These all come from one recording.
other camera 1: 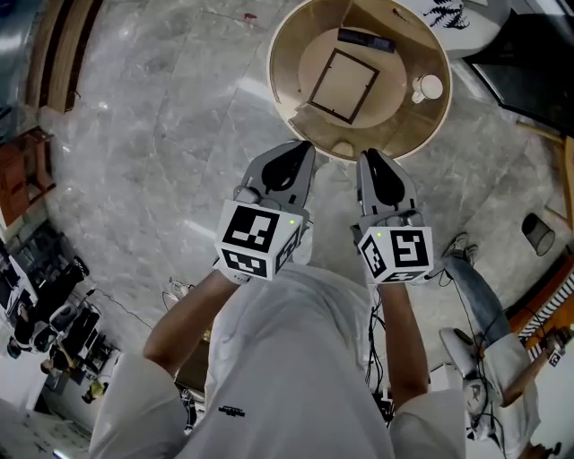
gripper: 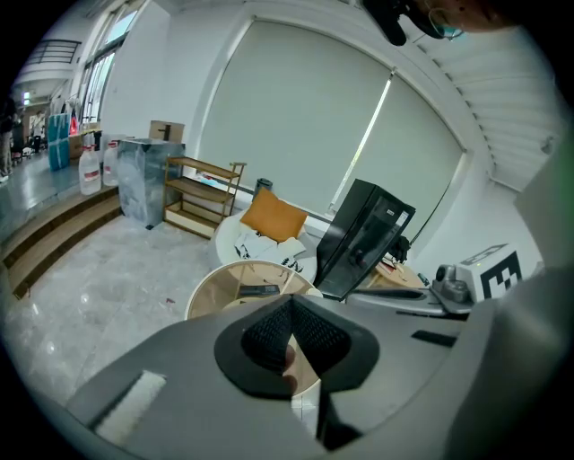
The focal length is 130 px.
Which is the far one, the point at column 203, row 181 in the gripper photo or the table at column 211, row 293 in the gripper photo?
point at column 203, row 181 in the gripper photo
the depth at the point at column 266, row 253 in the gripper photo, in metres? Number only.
1.12
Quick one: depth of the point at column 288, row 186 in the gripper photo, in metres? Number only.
1.51
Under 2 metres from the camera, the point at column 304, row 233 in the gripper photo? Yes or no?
yes
